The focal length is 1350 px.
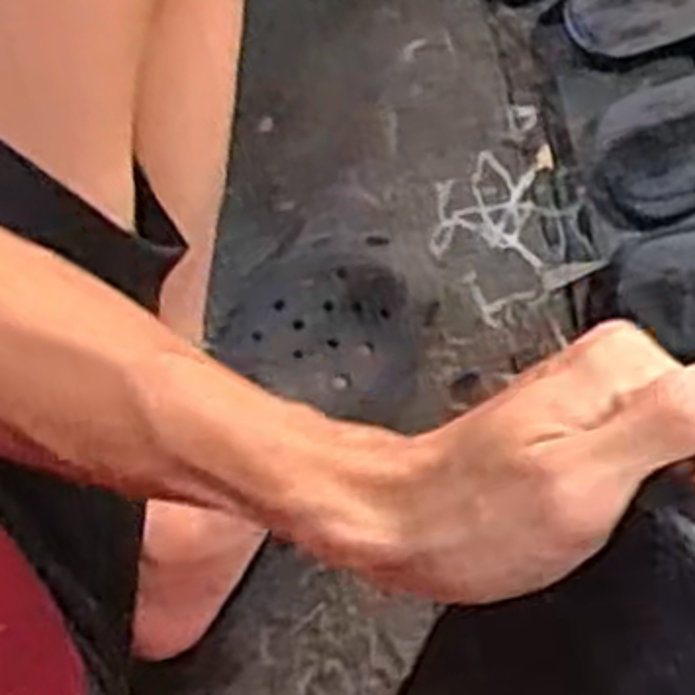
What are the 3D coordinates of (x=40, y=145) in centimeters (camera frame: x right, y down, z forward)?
(-12.1, -8.1, 54.9)

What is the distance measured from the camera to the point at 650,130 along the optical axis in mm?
751

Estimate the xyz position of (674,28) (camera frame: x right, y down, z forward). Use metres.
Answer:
(0.192, -0.188, 0.768)

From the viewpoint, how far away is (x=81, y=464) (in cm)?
44.5

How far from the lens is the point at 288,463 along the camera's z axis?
41.0 centimetres

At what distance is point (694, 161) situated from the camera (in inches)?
29.30

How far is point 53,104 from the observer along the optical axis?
546mm

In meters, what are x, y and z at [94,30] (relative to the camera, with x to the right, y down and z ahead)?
(-0.099, -0.126, 0.540)

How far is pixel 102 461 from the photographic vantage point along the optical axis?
44.2 centimetres

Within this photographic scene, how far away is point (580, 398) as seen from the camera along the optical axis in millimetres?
372

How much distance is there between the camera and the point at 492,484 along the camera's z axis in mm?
371

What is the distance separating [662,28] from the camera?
2.524ft
